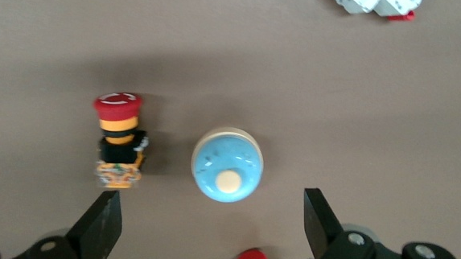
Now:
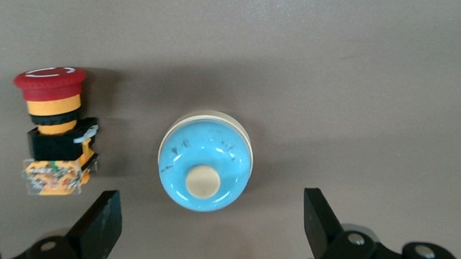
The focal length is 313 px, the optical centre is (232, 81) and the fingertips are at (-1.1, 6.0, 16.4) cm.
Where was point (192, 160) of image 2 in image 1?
[221, 166]
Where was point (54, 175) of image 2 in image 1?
[117, 173]
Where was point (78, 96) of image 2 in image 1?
[136, 117]
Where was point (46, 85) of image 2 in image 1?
[117, 110]
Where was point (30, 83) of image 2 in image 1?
[104, 107]
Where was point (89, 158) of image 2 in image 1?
[141, 160]
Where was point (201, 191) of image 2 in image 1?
[227, 187]
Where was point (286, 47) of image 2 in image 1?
[289, 82]
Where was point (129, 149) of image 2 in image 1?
[169, 154]
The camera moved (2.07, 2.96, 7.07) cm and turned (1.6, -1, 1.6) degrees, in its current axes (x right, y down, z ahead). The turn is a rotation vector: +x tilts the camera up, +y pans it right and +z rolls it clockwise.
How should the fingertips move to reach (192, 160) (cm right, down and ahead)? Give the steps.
Match in image 1: (221, 166)
Lens distortion: small
Corrected for the turn = (221, 166) rotated by (-1.6, 1, -1.6) degrees = (229, 176)
Shift in x = 229 - 192 = 37 px
Pixels from centre = 229 - 232 = -3 px
Depth = (focal length · move right - pixels from centre · move ahead) / shift = (313 · 2.07 - (-3) · 7.07) / 37 = (647.91 - (-21.21)) / 37 = 669.12 / 37 = 18.1 cm
Right of the camera = (x - centre x) · depth / focal length = (192 - 232) · 18.1 / 313 = -2.3 cm
Down from the camera = (y - centre y) · depth / focal length = (160 - 81) · 18.1 / 313 = 4.6 cm
From the fingertips = (right, down, depth) - fingertips = (-2.3, 4.6, 18.1) - (-1.1, 6.0, 16.4) = (-1.2, -1.4, 1.7) cm
Would the fingertips close on that exact spot? no
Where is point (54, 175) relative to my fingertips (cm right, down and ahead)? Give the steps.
Match in image 1: (117, 173)
Lens distortion: small
Corrected for the turn = (117, 173) rotated by (-1.6, 1, -1.6) degrees = (125, 185)
Shift in x = 125 - 54 = 71 px
Pixels from centre = 125 - 232 = -107 px
Depth = (focal length · move right - pixels from centre · move ahead) / shift = (313 · 2.07 - (-107) · 7.07) / 71 = (647.91 - (-756.49)) / 71 = 1404.4 / 71 = 19.8 cm
Right of the camera ≈ -11.5 cm
Down from the camera ≈ 6.0 cm
From the fingertips = (right, down, depth) - fingertips = (-11.5, 6.0, 19.8) - (-1.1, 6.0, 16.4) = (-10.4, 0.0, 3.4) cm
Would the fingertips close on that exact spot? no
